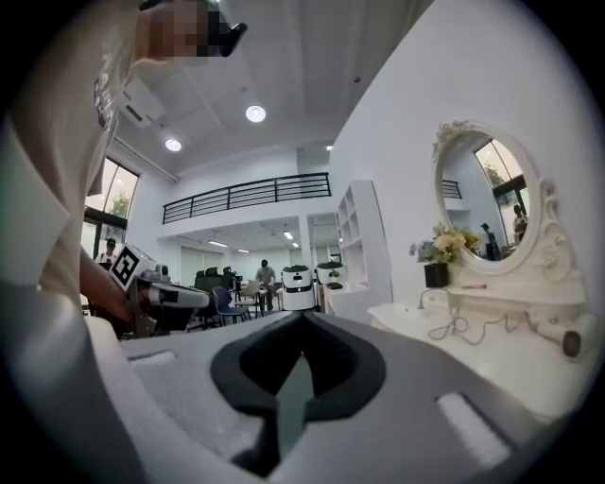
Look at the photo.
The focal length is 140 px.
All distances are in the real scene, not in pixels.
the point at <398, 134> ↔ the point at <406, 217> distance ... 68 centimeters
the point at <280, 238>/the point at <388, 221> farther from lens ... the point at <280, 238>
the point at <406, 217> depth ... 100 centimeters
which farther the point at <272, 118> or the point at <379, 140> ... the point at <272, 118>
depth reading for the point at <386, 205> ... 130 centimeters
